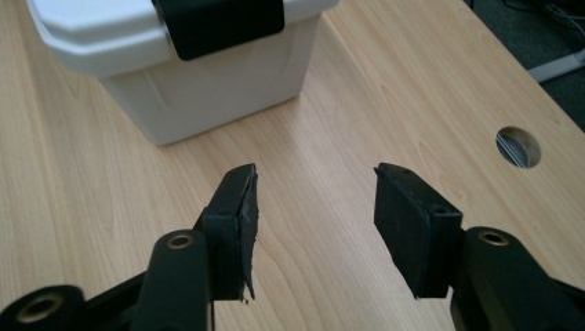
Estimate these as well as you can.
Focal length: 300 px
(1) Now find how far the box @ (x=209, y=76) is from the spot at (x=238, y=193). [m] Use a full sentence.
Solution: In the real scene, the spot at (x=238, y=193) and the box @ (x=209, y=76) are separated by 0.160 m, point to point.
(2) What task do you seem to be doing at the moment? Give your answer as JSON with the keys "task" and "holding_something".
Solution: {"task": "unclear, but possibly approaching the lidded container on the table with open jaws", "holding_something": false}
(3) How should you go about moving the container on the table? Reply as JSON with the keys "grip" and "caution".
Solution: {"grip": "hold a firm part of the body or rim that fits between your jaws", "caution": "keep it level and don't pull on the lid, in case it comes open"}
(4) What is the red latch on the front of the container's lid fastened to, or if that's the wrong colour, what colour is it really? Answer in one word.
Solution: Black
